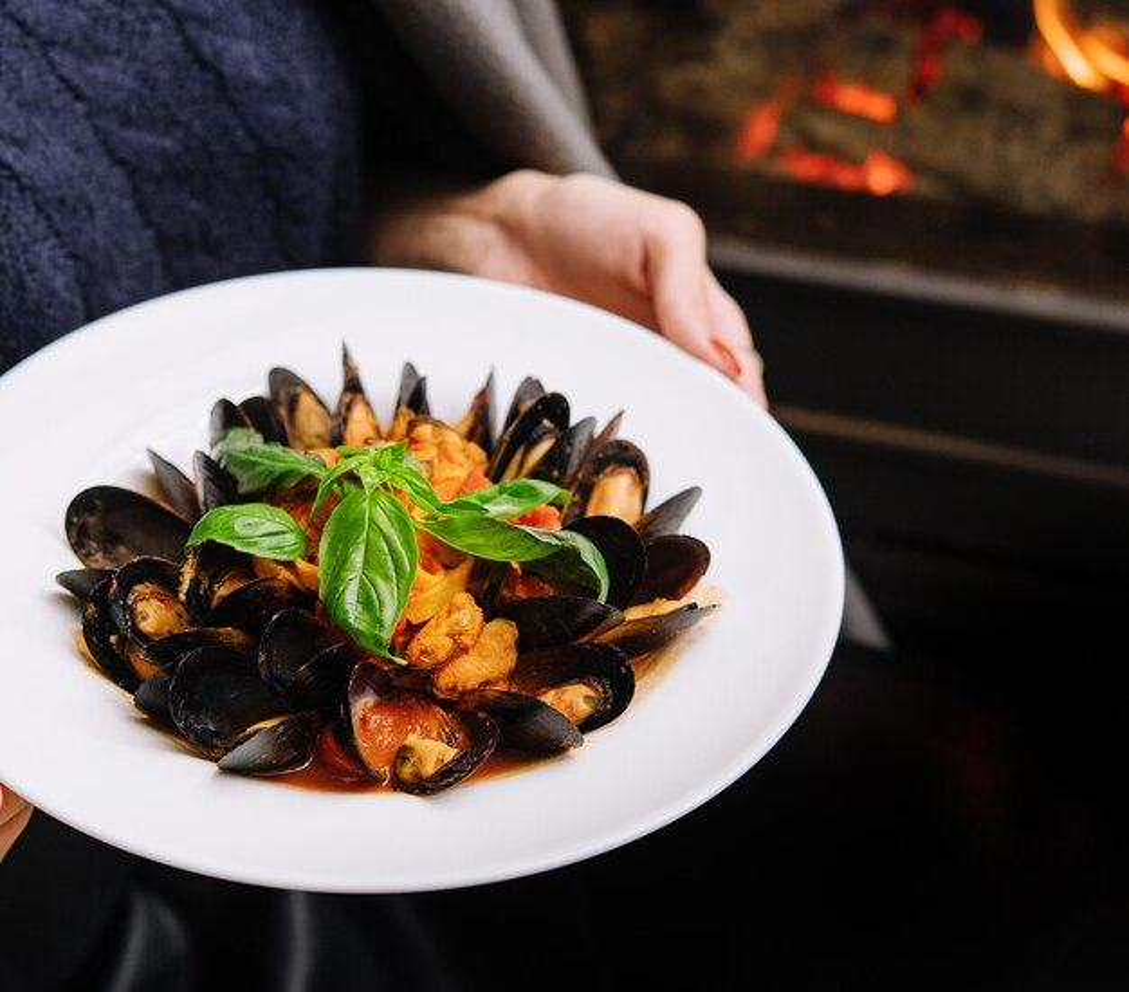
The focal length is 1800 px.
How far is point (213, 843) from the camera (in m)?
0.489
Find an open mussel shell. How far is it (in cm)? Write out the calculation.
Position in the image: (413, 734)
Endpoints: (348, 706), (480, 765)
Apparent span = sqrt((480 - 348)^2 + (765 - 706)^2) = 145 px
Physical span ≈ 4.3 cm
Depth = focal length * physical span / apparent span = 1800 * 4.3 / 145 = 53.4 cm
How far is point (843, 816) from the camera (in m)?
0.700
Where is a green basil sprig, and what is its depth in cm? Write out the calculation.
Position in the image: (386, 529)
Endpoints: (210, 511), (603, 561)
Apparent span = sqrt((603 - 210)^2 + (561 - 511)^2) = 396 px
Physical span ≈ 12.0 cm
Depth = focal length * physical span / apparent span = 1800 * 12.0 / 396 = 54.5 cm
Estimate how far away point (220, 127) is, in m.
0.723
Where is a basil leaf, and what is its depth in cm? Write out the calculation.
Position in the image: (525, 547)
Endpoints: (417, 520), (606, 570)
Apparent span = sqrt((606 - 417)^2 + (570 - 520)^2) = 196 px
Physical span ≈ 6.0 cm
Depth = focal length * physical span / apparent span = 1800 * 6.0 / 196 = 55.1 cm
